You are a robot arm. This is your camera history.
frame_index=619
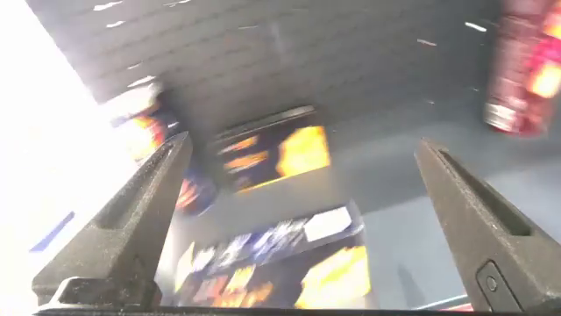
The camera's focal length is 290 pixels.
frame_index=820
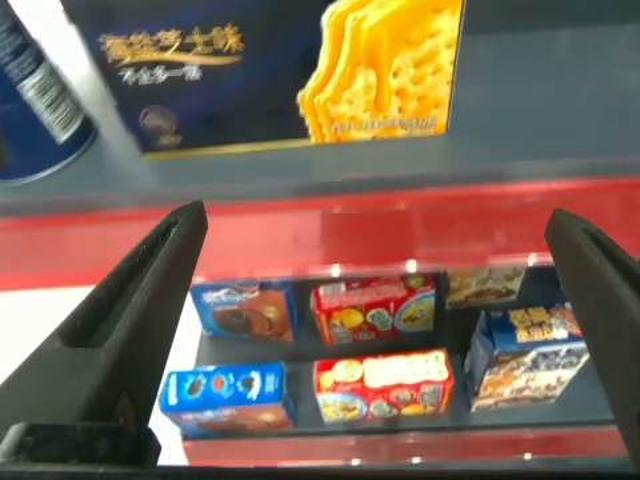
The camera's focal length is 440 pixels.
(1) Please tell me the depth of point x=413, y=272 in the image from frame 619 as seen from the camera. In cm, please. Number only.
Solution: 30.8
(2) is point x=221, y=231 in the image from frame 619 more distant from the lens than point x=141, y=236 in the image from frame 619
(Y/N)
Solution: Y.
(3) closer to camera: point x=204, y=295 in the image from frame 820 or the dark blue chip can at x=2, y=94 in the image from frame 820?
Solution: dark blue chip can at x=2, y=94 in the image from frame 820
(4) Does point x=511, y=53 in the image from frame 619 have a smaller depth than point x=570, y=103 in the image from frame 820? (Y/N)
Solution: N.
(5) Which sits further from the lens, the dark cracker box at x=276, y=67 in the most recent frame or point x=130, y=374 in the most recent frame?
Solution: dark cracker box at x=276, y=67 in the most recent frame
